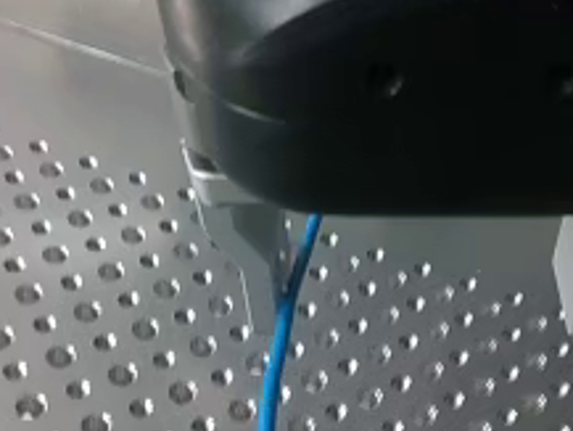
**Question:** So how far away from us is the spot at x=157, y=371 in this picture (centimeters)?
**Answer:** 26.6 centimeters

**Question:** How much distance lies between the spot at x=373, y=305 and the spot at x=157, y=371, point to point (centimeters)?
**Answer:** 8.6 centimeters

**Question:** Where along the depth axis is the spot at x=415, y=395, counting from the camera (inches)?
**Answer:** 10.9 inches

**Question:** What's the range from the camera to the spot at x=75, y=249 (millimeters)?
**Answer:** 297 millimeters

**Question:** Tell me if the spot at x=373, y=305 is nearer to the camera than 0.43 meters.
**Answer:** Yes

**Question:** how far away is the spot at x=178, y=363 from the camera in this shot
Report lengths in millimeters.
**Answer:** 269 millimeters

